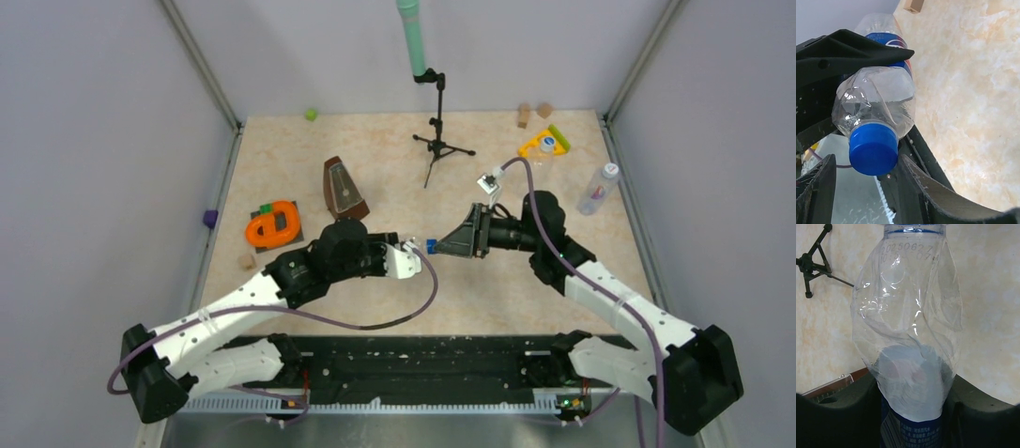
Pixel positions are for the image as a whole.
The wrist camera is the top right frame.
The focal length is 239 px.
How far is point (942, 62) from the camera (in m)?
0.454
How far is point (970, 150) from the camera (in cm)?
36.0
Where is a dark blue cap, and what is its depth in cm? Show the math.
Position in the image: (873, 148)
Edges: (873, 123), (873, 175)
Size in the image = 175 - 123 = 52 px
Actual size ≈ 3.1 cm
Depth = focal length · actual size / size in the image = 239 · 3.1 / 52 = 14.2 cm
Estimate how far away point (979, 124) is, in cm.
35.7
